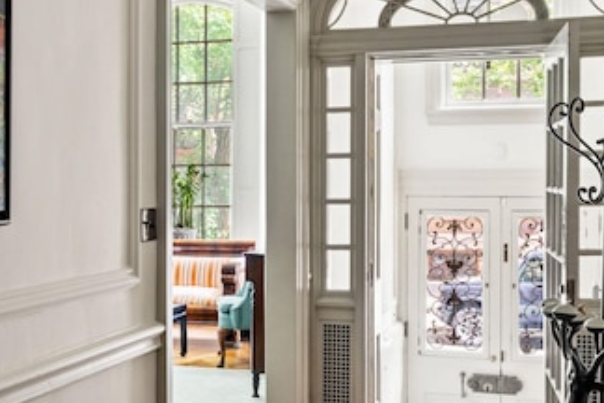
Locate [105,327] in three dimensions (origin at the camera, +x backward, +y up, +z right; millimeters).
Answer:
(-2790, -379, -593)

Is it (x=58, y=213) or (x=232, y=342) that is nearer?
(x=58, y=213)

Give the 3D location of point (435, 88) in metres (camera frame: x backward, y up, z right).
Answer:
(-8.26, 0.99, 1.16)

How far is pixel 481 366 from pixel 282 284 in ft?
13.7

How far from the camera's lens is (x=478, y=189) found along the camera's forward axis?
824cm

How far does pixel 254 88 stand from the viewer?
8.48m

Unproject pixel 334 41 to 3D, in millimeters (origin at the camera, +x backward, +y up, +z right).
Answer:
(-4881, 831, 168)

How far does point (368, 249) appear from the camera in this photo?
4.93 metres

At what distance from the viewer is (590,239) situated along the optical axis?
15.6ft

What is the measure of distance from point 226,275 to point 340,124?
11.0 ft

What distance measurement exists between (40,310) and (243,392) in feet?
12.9

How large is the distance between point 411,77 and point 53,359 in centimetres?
627

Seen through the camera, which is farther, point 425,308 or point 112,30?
point 425,308

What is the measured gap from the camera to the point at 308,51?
4.90 m

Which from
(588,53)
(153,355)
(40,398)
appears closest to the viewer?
(40,398)

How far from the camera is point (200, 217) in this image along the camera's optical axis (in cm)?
869

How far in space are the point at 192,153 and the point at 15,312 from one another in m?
6.53

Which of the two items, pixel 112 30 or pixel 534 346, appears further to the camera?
pixel 534 346

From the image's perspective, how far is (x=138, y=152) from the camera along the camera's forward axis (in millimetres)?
2971

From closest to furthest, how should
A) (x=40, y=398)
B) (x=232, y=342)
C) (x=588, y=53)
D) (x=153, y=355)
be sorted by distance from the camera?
(x=40, y=398) → (x=153, y=355) → (x=588, y=53) → (x=232, y=342)

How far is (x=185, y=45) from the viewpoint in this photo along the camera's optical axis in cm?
877

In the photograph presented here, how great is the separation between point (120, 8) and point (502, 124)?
5760 millimetres

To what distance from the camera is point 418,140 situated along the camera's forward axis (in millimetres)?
8331
